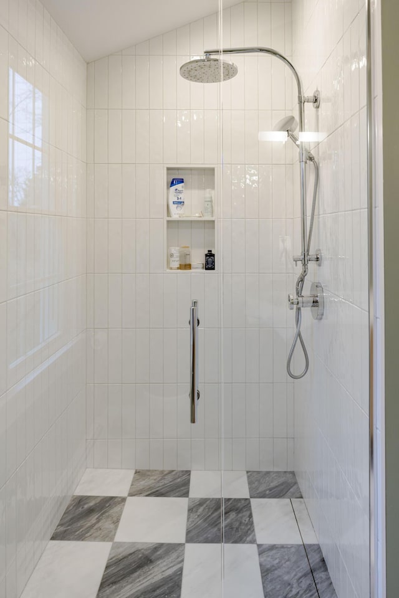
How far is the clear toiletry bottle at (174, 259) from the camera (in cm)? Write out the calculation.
Endpoints: (174, 246), (174, 270)
True size ≈ 12.2 cm
Size in the image = 270 - 246 = 24 px
Focal length ≈ 460 px
Distance = focal length · true size / size in the image = 460 · 12.2 / 24 = 233.8 cm
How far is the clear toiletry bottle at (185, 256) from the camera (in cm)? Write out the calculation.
Endpoints: (185, 246), (185, 270)
True size ≈ 12.8 cm
Size in the image = 270 - 246 = 24 px
Distance = focal length · true size / size in the image = 460 · 12.8 / 24 = 245.3 cm
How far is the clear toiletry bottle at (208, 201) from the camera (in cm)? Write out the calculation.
Endpoints: (208, 189), (208, 217)
True size ≈ 14.8 cm
Size in the image = 217 - 189 = 28 px
Distance = focal length · true size / size in the image = 460 · 14.8 / 28 = 243.1 cm
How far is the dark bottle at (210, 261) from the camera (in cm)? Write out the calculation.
Endpoints: (209, 249), (209, 270)
True size ≈ 10.9 cm
Size in the image = 270 - 249 = 21 px
Distance = focal length · true size / size in the image = 460 · 10.9 / 21 = 238.8 cm
